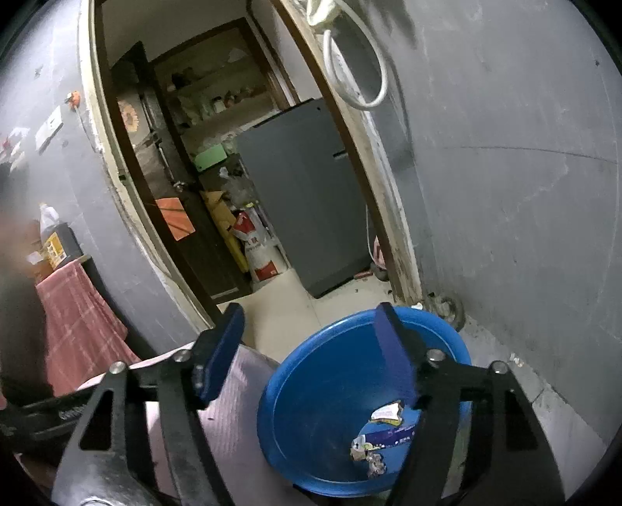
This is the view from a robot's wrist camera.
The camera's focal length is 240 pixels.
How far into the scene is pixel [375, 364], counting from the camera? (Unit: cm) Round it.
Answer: Roughly 37cm
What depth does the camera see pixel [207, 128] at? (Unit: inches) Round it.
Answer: Roughly 64in
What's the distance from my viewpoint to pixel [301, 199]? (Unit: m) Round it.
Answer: Roughly 1.01m
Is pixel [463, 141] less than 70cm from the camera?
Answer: Yes
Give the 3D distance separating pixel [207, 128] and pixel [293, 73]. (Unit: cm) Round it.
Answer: Roughly 80cm
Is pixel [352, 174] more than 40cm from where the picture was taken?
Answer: Yes
